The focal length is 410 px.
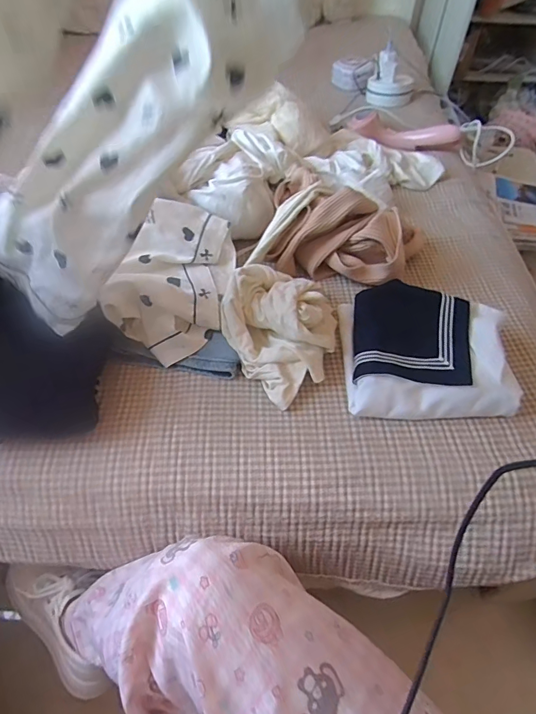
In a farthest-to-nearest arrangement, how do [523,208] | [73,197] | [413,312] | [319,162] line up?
1. [523,208]
2. [319,162]
3. [413,312]
4. [73,197]

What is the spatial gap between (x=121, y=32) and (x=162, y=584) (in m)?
0.54

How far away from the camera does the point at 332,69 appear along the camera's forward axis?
1226 millimetres

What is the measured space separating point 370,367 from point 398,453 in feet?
0.40

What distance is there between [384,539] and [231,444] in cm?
23.3

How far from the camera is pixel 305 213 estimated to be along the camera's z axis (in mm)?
725

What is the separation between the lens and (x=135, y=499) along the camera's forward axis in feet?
1.73

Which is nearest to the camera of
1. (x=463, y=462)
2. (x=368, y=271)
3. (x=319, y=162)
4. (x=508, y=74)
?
(x=463, y=462)

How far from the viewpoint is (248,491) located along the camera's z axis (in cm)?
52.5

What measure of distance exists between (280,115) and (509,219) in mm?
684

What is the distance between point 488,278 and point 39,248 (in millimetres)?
719

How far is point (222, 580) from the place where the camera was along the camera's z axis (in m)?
0.35

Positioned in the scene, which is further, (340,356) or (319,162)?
(319,162)

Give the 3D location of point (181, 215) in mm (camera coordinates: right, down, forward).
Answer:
(-145, -238, 697)

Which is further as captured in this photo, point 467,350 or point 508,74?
point 508,74

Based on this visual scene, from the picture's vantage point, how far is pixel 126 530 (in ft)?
1.76

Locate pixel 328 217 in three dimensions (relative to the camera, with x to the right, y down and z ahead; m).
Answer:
(0.102, -0.238, 0.705)

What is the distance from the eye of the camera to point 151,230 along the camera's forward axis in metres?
0.68

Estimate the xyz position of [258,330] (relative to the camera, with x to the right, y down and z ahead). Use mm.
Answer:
(-15, -43, 670)

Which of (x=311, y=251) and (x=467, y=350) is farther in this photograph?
(x=311, y=251)

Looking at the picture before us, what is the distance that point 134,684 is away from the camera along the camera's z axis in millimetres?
368

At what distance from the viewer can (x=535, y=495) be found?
0.51m

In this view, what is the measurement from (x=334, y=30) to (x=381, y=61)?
523 millimetres
